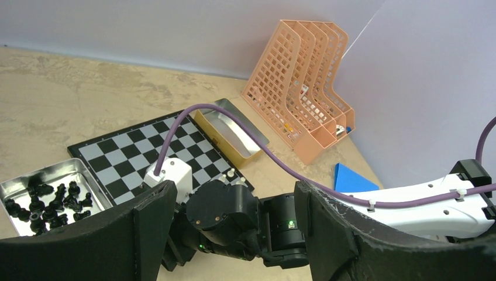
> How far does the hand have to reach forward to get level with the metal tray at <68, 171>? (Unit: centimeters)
19cm
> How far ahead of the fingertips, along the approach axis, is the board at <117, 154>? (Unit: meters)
0.24m
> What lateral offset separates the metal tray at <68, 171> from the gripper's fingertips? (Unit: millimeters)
326mm to the left
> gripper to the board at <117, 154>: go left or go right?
left
